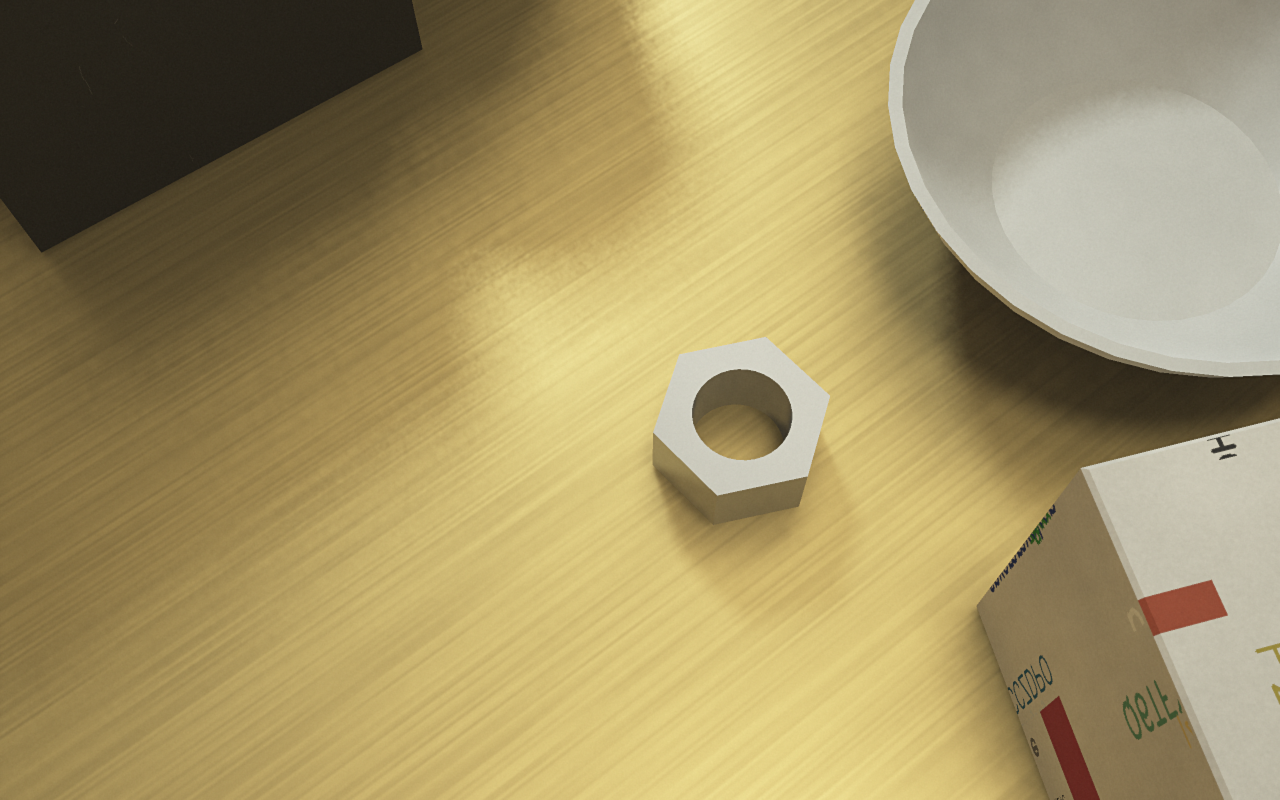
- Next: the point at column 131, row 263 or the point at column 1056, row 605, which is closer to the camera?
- The point at column 1056, row 605
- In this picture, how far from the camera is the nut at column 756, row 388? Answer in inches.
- 11.3 inches
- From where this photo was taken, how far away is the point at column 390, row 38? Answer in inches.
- 12.8 inches
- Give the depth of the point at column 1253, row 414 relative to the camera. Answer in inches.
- 11.6 inches
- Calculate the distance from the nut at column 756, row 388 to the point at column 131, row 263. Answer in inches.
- 5.7 inches
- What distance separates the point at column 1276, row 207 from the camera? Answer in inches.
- 12.3 inches
